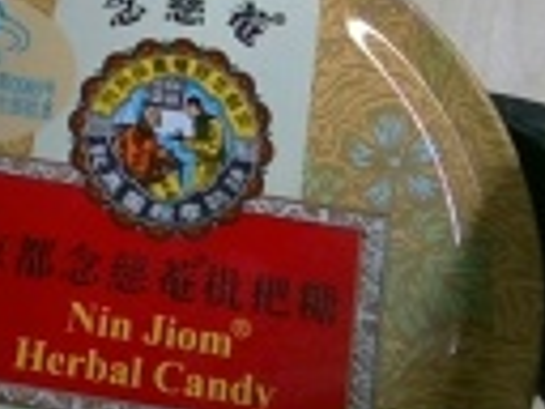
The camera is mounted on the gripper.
camera range to the round gold candy tin at 151,262: 0.079 m
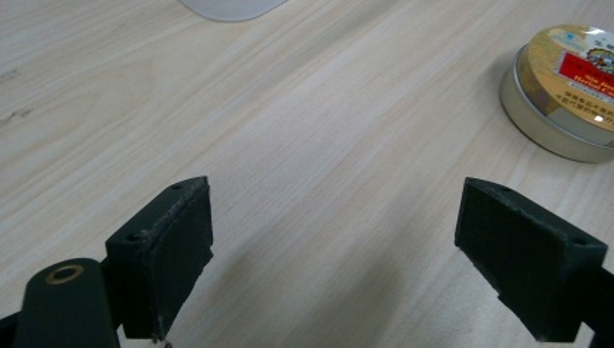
camera range to the tin at 565,90: 0.137 m
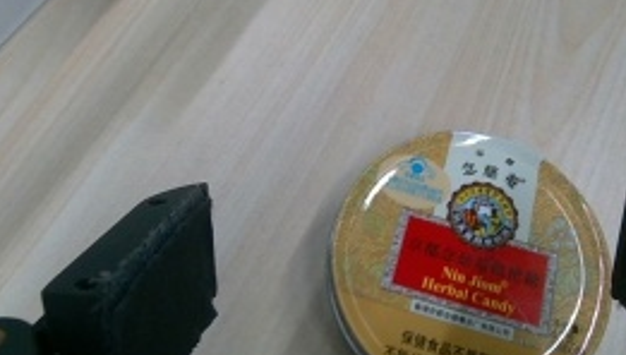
camera range to the candy tin at 471,272: 0.121 m
